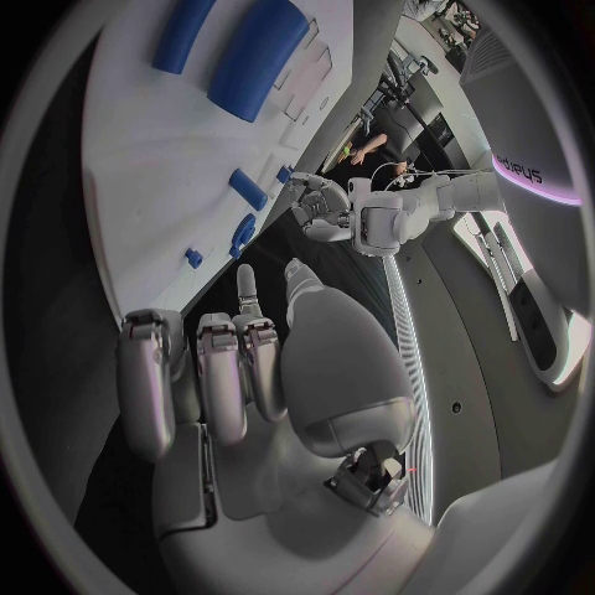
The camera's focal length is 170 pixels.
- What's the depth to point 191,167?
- About 8.6 centimetres.
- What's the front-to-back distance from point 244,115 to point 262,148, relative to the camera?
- About 10.3 centimetres.
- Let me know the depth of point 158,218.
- About 8.4 centimetres.
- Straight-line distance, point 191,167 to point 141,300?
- About 9.5 centimetres.
